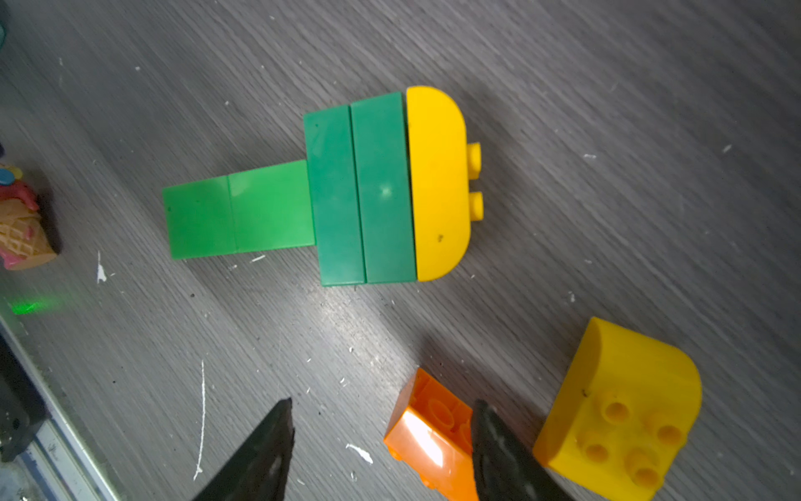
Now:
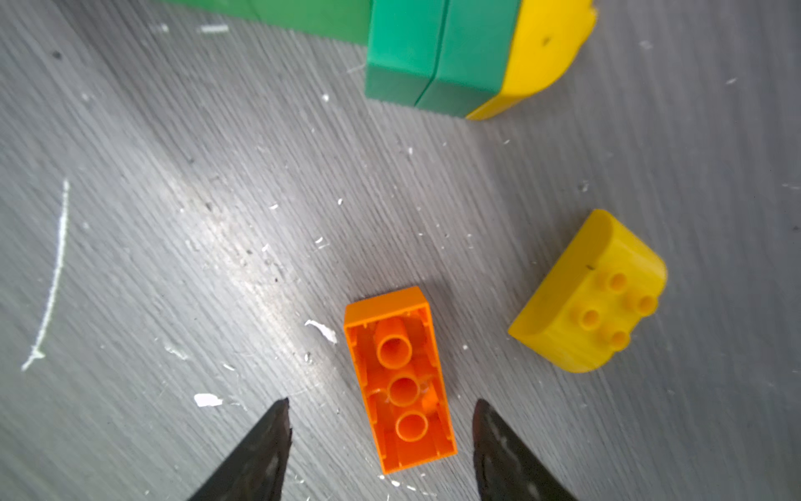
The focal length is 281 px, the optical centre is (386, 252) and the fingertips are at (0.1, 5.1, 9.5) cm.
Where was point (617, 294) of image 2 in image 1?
[623, 425]
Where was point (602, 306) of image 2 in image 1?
[608, 439]
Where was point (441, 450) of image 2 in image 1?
out of view
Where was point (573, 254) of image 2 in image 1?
[574, 372]
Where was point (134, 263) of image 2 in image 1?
[238, 408]
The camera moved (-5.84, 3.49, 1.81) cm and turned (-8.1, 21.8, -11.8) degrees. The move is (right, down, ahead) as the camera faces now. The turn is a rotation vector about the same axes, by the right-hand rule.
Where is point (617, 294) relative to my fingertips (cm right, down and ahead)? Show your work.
Match in image 1: (623, 425)
Lens distortion: small
Without the rotation = (623, 425) rotated by (8.1, -21.8, 11.8) degrees = (445, 374)
Shift in x = 445 − 617 = -172 px
Pixels from centre = 445 − 386 = 59 px
Depth = (focal length × move right − pixels from centre × move ahead) ÷ shift = (281 × (-5.84) − 59 × 1.81) ÷ (-172) = (-1641.04 − 106.79) ÷ (-172) = -1747.83 ÷ (-172) = 10.2 cm
Right of the camera = (x − centre x) × depth ÷ focal length = (617 − 386) × 10.2 ÷ 281 = 8.4 cm
Down from the camera = (y − centre y) × depth ÷ focal length = (294 − 252) × 10.2 ÷ 281 = 1.5 cm
From the fingertips = (right, down, depth) − fingertips = (8.4, 1.5, 10.2) − (0.1, 5.1, 9.5) = (8.3, -3.6, 0.7) cm
If I closed now, would that point be between the fingertips? no
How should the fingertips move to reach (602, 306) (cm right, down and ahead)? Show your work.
Match in image 1: (608, 439)
Lens distortion: small
Without the rotation = (608, 439) rotated by (8.1, -21.8, 11.8) degrees = (433, 384)
Shift in x = 433 − 602 = -169 px
Pixels from centre = 433 − 386 = 47 px
Depth = (focal length × move right − pixels from centre × move ahead) ÷ shift = (281 × (-5.84) − 47 × 1.81) ÷ (-169) = (-1641.04 − 85.07) ÷ (-169) = -1726.11 ÷ (-169) = 10.2 cm
Right of the camera ≈ 7.9 cm
Down from the camera ≈ 1.8 cm
From the fingertips = (right, down, depth) − fingertips = (7.9, 1.8, 10.2) − (0.1, 5.1, 9.5) = (7.8, -3.3, 0.7) cm
If I closed now, would that point be between the fingertips? no
